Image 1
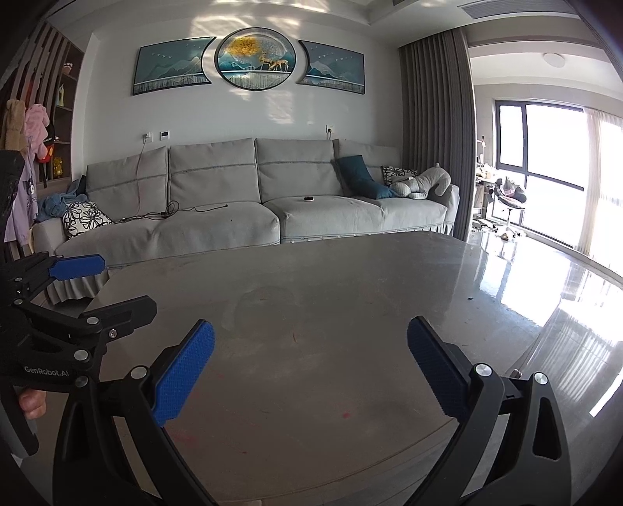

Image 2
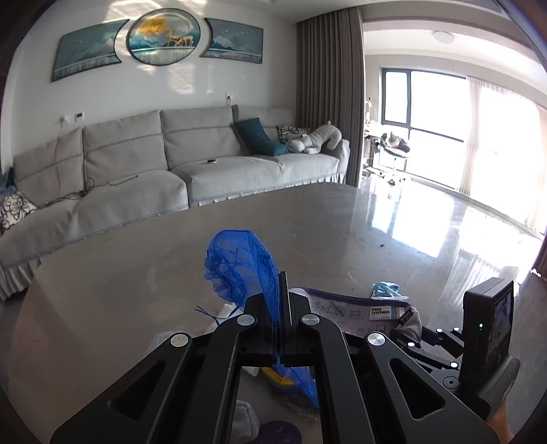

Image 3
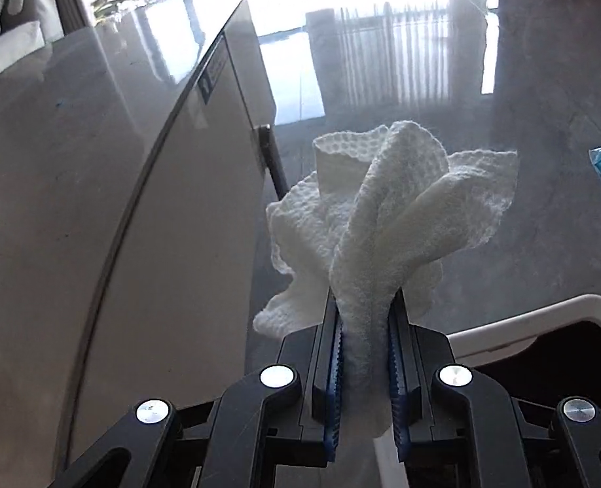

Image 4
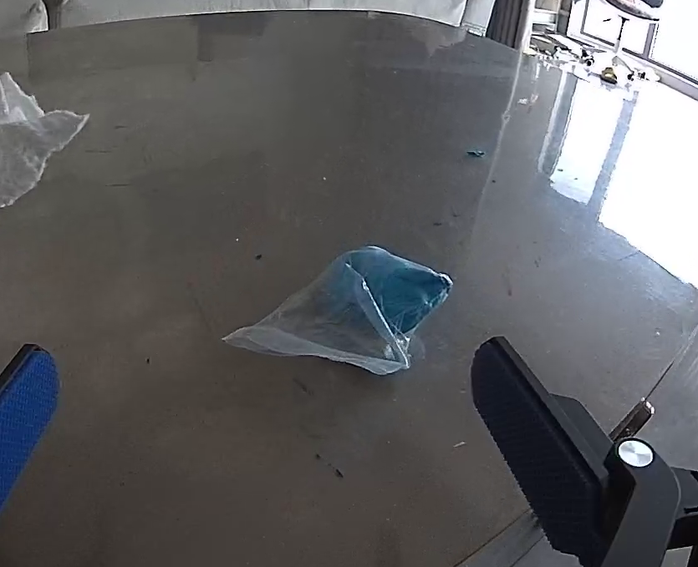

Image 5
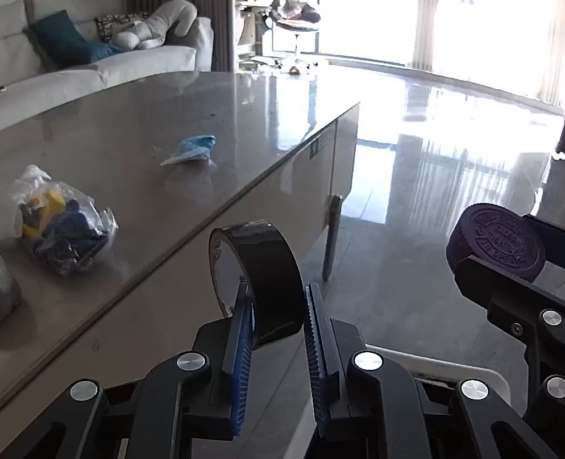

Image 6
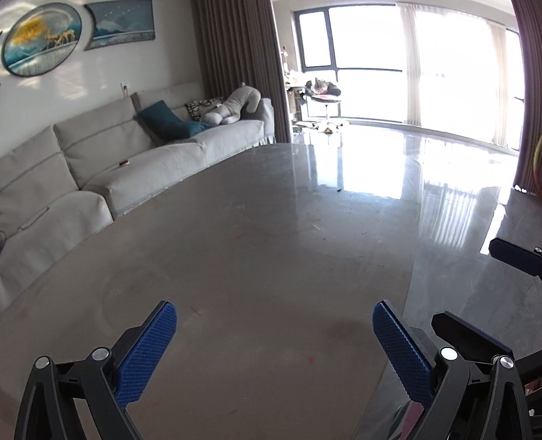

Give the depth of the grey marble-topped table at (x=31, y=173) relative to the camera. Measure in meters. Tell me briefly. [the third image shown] About 0.29 metres.
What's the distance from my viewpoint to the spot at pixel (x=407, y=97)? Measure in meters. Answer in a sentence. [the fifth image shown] The depth is 2.50 metres.
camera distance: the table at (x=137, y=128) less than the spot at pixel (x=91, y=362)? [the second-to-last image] No
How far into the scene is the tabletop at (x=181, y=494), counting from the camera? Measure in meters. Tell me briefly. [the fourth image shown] 0.13 metres from the camera.
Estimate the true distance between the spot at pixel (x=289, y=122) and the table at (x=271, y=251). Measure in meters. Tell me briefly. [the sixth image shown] Straight line: 2.12 metres.
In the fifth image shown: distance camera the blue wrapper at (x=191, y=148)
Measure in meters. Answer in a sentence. That's 0.39 metres.
